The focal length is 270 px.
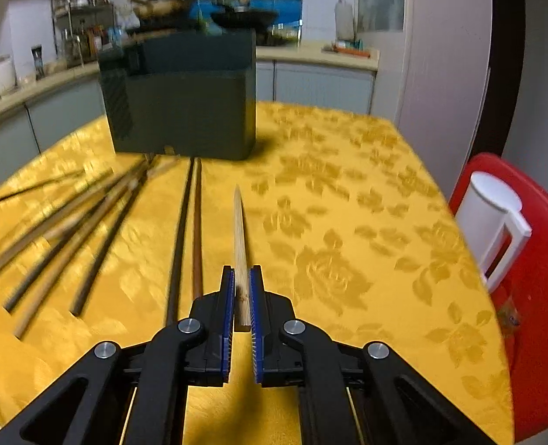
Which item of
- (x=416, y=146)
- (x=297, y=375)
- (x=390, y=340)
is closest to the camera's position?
(x=297, y=375)

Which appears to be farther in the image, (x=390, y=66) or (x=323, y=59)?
(x=323, y=59)

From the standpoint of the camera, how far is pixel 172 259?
20.0 cm

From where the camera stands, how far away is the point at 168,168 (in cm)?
31.4

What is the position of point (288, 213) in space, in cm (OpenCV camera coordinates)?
(1.4, -0.9, 25.9)

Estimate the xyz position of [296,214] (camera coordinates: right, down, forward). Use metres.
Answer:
(0.021, -0.008, 0.259)

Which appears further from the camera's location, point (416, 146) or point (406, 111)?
point (416, 146)

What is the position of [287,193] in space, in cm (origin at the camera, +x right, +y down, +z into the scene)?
(1.5, -3.1, 28.7)

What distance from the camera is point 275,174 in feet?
1.040

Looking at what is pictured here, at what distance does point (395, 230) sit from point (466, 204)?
12.94 inches

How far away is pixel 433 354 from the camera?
0.488 feet

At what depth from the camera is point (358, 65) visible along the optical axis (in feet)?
2.762

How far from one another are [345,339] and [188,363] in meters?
0.124

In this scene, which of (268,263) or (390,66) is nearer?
(268,263)

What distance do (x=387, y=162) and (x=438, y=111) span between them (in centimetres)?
52.5

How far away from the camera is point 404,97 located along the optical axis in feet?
2.173

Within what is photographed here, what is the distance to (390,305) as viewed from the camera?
0.182m

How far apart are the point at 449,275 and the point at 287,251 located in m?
0.153

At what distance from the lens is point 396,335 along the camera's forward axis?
16.2 centimetres

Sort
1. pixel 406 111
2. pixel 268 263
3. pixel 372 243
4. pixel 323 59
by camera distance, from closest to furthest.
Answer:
1. pixel 268 263
2. pixel 372 243
3. pixel 406 111
4. pixel 323 59

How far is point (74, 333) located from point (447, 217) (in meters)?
0.376

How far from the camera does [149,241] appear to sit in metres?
0.217

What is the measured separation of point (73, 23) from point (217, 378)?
66.27 inches
